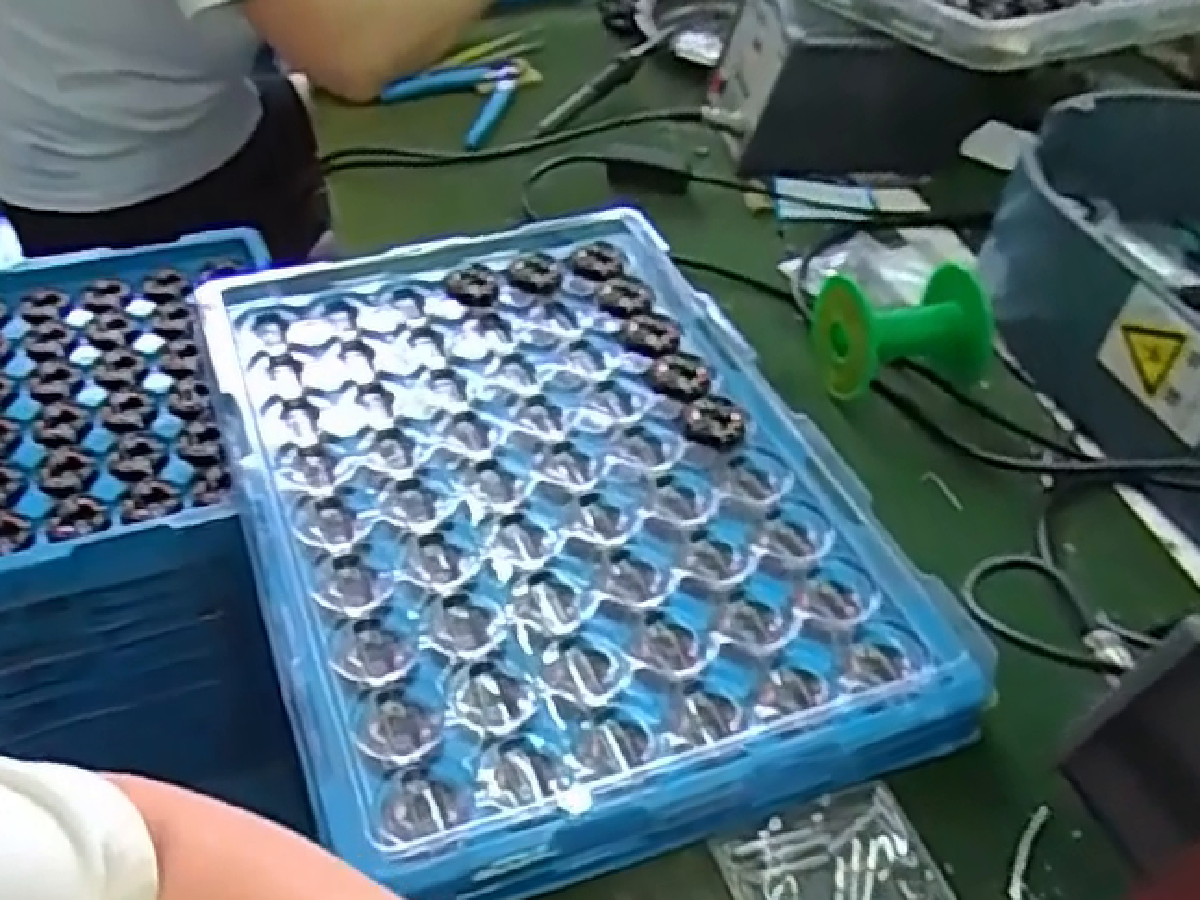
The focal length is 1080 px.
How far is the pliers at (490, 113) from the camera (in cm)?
85.4
